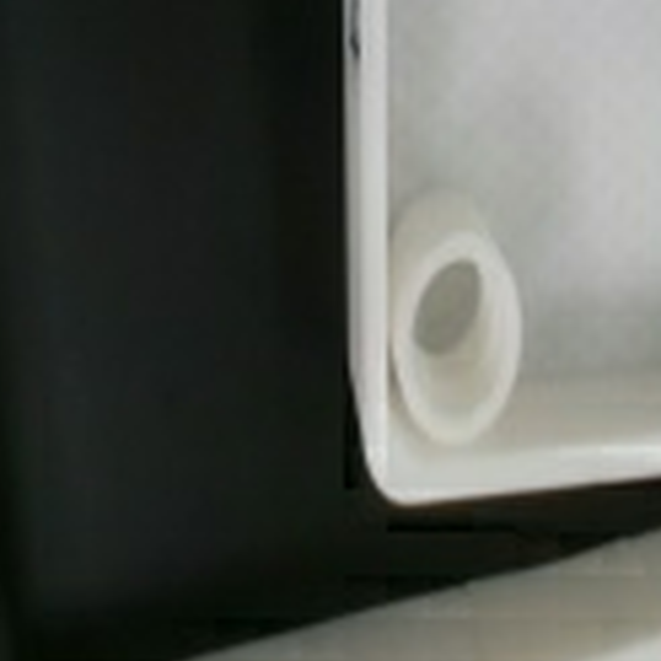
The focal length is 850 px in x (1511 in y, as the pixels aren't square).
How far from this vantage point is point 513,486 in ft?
0.766

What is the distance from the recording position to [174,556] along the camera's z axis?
261mm

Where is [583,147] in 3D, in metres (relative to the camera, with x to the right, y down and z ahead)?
(0.072, -0.030, 0.244)

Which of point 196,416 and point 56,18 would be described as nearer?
point 56,18

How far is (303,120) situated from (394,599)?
0.302 feet

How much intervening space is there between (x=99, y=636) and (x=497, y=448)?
0.410ft

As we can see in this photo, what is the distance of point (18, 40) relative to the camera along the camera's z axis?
0.225 meters

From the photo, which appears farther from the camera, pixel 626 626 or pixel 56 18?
pixel 626 626

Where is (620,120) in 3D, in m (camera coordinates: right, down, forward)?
(0.083, -0.034, 0.243)

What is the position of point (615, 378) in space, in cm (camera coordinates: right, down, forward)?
(8.6, 0.8, 25.9)

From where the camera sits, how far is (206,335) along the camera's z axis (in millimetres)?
247

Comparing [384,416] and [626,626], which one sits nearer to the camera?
[384,416]

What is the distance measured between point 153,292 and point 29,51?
50 mm

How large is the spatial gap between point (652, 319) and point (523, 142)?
0.052 meters

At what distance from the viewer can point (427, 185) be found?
24.2 cm

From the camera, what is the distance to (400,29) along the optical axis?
232 mm

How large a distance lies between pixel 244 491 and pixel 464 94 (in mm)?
94

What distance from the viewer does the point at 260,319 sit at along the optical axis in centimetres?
24.8

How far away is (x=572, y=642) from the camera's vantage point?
25.2 centimetres

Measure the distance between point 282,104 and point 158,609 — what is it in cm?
9.7

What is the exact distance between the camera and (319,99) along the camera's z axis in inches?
9.29
